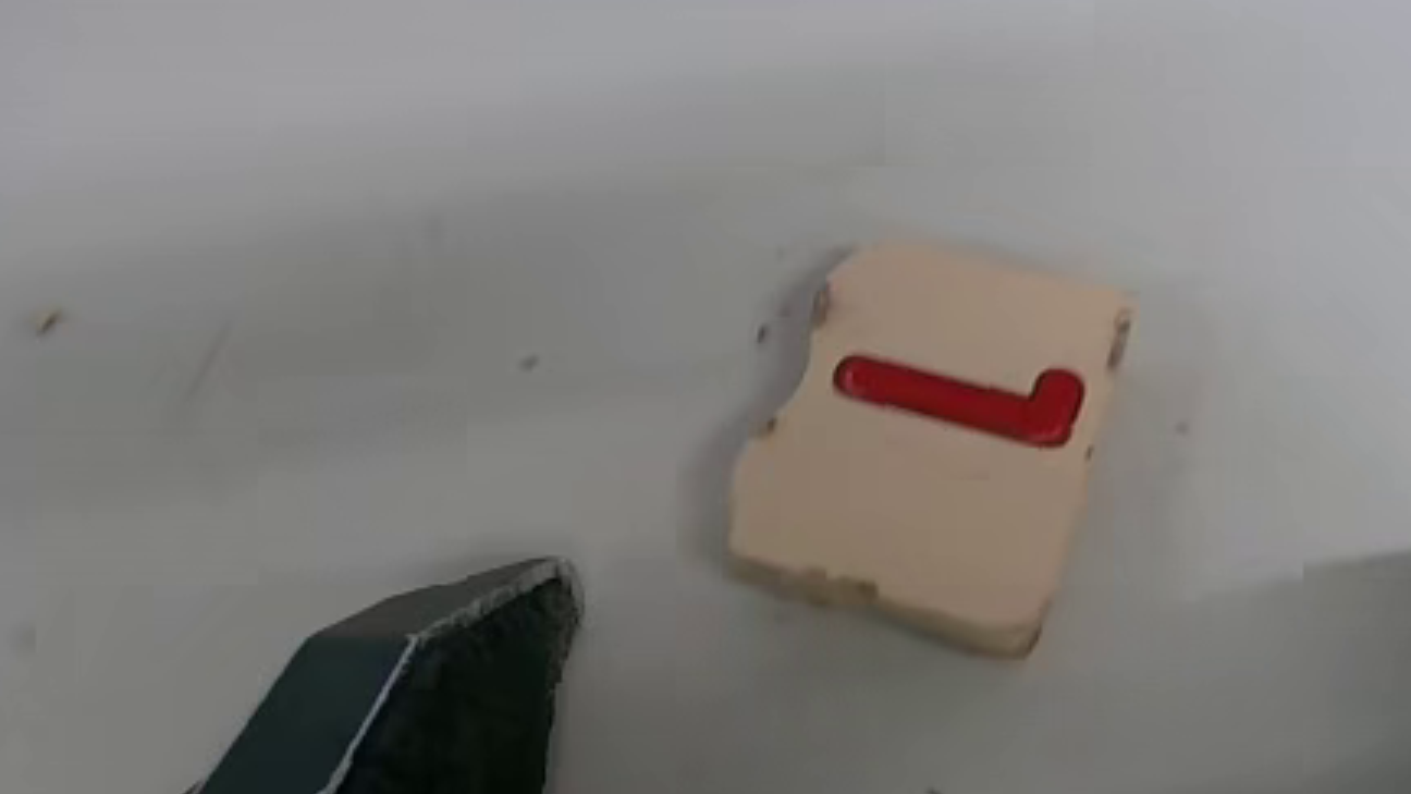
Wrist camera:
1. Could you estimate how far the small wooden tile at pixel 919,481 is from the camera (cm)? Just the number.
10.8
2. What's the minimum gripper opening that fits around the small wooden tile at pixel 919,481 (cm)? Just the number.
2.6
